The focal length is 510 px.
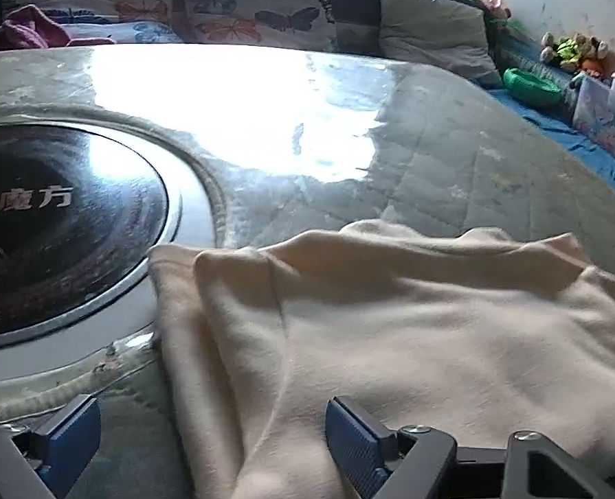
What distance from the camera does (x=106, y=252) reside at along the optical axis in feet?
0.820

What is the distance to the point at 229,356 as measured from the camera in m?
0.186

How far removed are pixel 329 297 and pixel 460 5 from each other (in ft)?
7.908

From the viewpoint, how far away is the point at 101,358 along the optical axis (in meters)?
0.192

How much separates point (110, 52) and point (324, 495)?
53.0 cm

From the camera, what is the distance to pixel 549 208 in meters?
0.419

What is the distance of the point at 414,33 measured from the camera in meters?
2.133

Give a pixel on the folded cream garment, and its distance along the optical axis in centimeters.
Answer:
(418, 328), 21.9 centimeters

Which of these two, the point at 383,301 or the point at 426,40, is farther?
the point at 426,40

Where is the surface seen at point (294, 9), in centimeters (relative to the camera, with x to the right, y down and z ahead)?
(-1.9, -93.9, 185.2)

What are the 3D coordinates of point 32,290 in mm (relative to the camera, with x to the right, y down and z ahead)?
(-129, 19, 216)

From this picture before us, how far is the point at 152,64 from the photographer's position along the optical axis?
0.499 meters

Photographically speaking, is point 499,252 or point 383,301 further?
point 499,252

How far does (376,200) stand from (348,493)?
0.235 metres

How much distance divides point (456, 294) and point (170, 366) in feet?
0.463

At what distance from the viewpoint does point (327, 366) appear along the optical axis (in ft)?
0.620

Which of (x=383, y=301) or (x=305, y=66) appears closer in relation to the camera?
(x=383, y=301)

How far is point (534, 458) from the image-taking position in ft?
0.316
